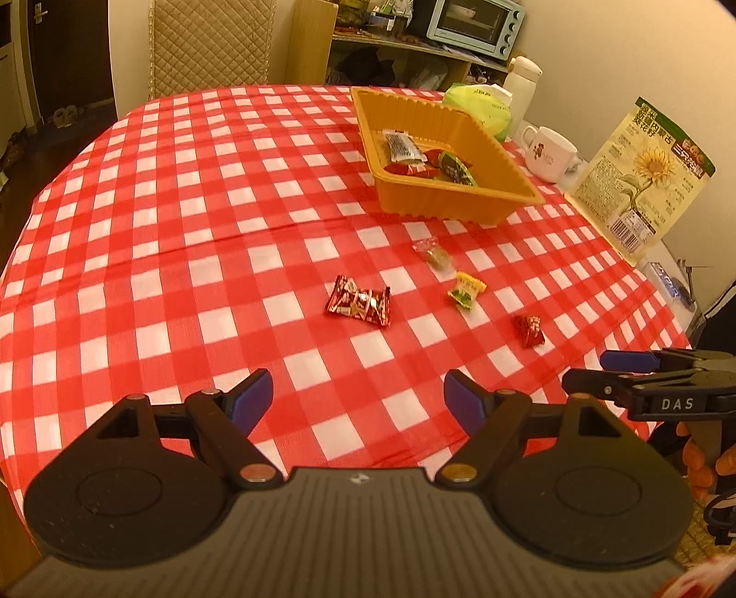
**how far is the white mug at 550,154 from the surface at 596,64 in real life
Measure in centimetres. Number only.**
89.6

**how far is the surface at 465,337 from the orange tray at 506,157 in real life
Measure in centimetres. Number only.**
27.9

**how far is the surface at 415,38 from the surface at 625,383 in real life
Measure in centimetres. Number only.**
130.8

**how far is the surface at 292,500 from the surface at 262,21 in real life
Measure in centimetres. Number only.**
128.8

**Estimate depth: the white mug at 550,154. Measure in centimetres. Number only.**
51.1

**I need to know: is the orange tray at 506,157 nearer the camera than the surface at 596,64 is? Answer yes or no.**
Yes

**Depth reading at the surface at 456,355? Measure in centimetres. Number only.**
28.4

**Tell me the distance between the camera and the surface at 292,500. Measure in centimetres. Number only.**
5.2

